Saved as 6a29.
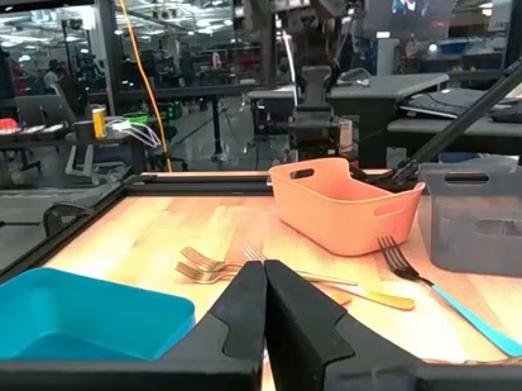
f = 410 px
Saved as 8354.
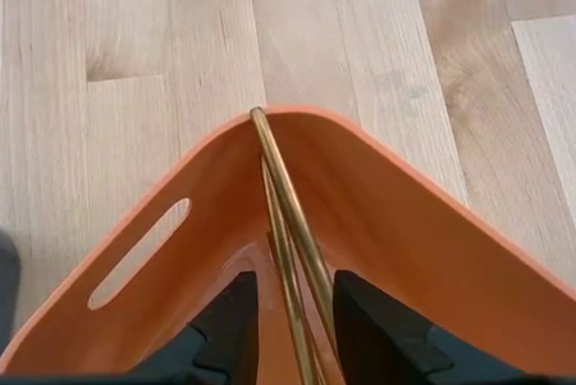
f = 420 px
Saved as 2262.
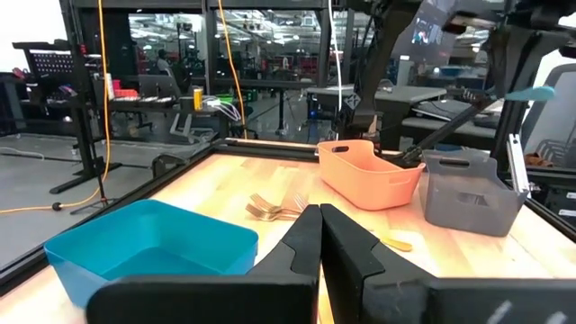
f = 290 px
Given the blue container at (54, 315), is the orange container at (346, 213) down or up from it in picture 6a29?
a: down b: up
b
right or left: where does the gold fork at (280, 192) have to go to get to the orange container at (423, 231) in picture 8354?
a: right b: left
a
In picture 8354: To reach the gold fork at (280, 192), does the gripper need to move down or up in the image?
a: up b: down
a
